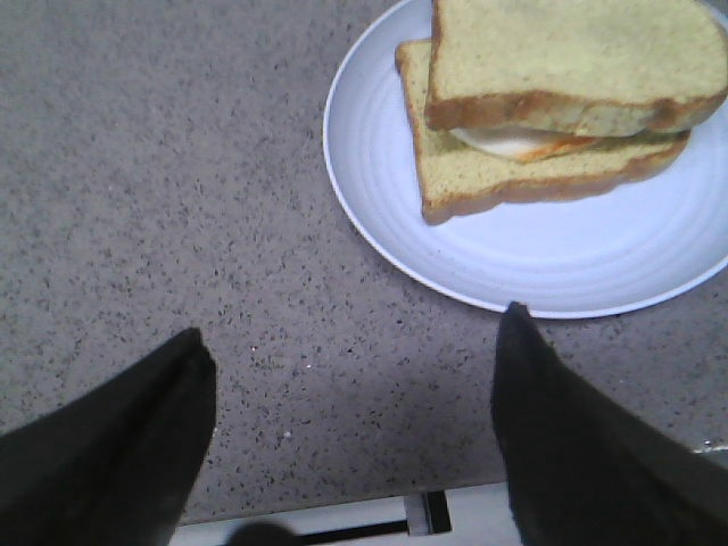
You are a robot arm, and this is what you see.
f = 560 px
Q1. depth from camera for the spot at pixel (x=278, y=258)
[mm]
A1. About 306 mm.

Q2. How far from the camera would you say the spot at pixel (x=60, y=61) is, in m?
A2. That's 0.403 m.

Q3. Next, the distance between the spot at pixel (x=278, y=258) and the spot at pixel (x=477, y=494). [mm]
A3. Estimated: 153 mm.

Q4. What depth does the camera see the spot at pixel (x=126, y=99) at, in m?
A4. The depth is 0.376 m.

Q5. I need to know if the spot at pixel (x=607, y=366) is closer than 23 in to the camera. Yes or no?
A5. yes

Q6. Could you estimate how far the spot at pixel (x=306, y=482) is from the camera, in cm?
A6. Approximately 25.3 cm.

